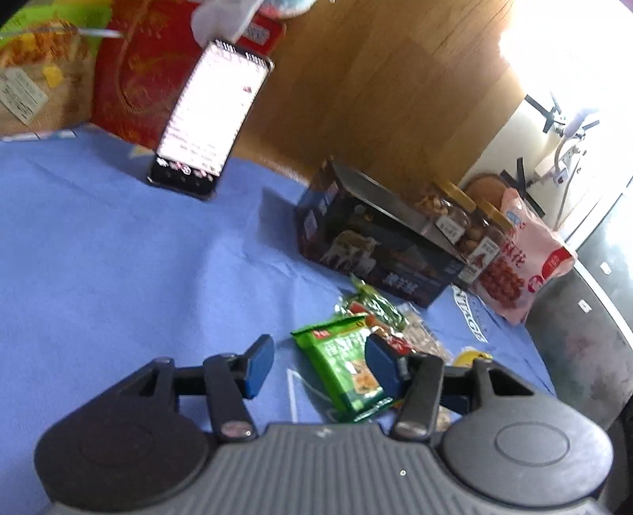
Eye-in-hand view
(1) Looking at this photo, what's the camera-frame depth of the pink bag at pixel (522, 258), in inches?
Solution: Depth: 20.2 in.
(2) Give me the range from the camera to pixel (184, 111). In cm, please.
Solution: Roughly 22.8 cm from the viewpoint.
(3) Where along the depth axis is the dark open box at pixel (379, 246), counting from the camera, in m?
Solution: It's about 0.312 m away.
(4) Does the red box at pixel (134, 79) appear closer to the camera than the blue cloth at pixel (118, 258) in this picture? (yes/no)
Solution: No.
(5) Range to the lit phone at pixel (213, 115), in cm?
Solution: About 24.4 cm from the camera.
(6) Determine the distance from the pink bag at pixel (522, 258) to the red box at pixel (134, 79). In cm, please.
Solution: roughly 71.1 cm
